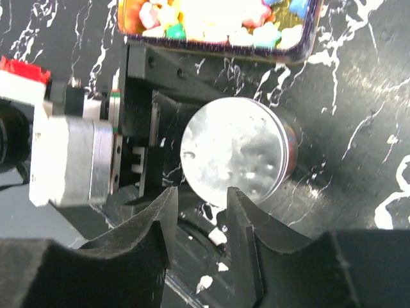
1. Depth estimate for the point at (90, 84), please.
about 35.0 centimeters
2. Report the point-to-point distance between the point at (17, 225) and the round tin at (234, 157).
about 43.8 centimeters
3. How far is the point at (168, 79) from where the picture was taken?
about 19.4 centimeters
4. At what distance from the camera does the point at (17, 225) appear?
about 45.7 centimeters
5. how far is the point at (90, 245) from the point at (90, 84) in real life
about 31.9 centimeters
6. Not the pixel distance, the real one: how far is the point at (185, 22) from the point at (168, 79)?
about 11.4 centimeters
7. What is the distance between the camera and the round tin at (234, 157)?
about 20.0 centimeters
